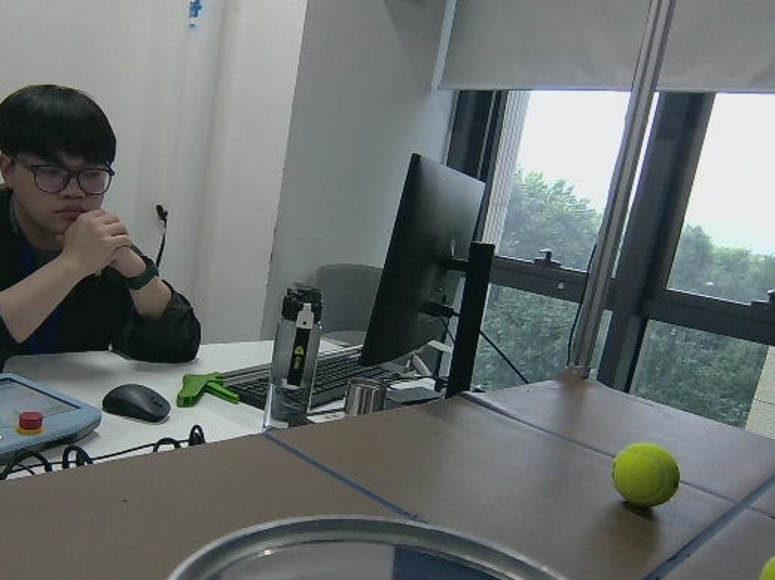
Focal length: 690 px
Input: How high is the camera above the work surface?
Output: 27.9 centimeters
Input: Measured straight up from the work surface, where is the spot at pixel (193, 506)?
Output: 0.0 centimeters
